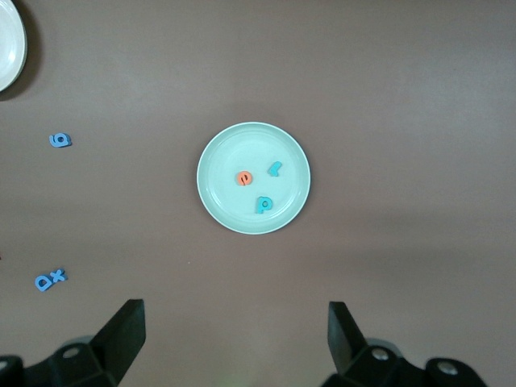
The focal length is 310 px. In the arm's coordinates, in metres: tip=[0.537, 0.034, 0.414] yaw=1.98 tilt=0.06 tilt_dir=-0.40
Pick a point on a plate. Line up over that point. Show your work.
Plate: pixel (253, 169)
Going straight down, the gripper lands at: (261, 191)
Offset right in the picture ≈ -0.014 m
Offset up in the picture ≈ 0.040 m
Picture right, in the arm's axes = (cos(yaw), sin(yaw)) = (cos(1.98), sin(1.98)) = (-0.398, 0.917)
Picture up, in the arm's axes = (-sin(yaw), cos(yaw)) = (-0.917, -0.398)
Move = offset right * picture right + offset up * picture up = -0.014 * (-0.398, 0.917) + 0.040 * (-0.917, -0.398) = (-0.031, -0.029) m
New position = tip + move = (0.537, 0.034) + (-0.031, -0.029) = (0.506, 0.005) m
Distance to move = sqrt((-0.031)^2 + (-0.029)^2) = 0.042 m
Lined up to begin with (within 0.02 m)? 0.042 >= 0.02, so no
